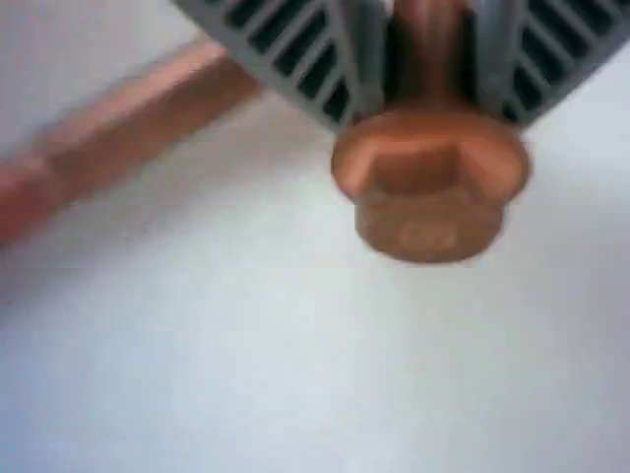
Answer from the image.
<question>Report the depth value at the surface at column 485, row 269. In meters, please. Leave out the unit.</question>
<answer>0.133</answer>
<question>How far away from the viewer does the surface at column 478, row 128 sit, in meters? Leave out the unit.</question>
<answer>0.068</answer>
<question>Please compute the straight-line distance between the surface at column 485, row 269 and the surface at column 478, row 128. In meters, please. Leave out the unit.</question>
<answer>0.076</answer>
